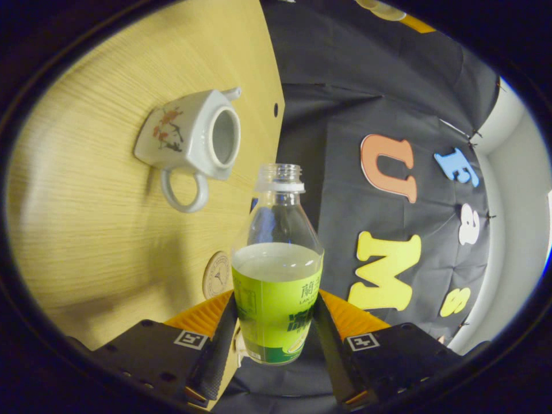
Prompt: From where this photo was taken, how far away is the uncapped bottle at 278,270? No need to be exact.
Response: roughly 93 mm

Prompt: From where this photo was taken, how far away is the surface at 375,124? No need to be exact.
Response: roughly 708 mm

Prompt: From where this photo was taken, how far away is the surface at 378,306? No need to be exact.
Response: roughly 548 mm

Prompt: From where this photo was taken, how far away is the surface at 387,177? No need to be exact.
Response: roughly 669 mm

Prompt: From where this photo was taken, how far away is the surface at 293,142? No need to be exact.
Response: roughly 711 mm

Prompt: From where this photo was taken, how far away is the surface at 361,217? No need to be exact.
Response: roughly 643 mm

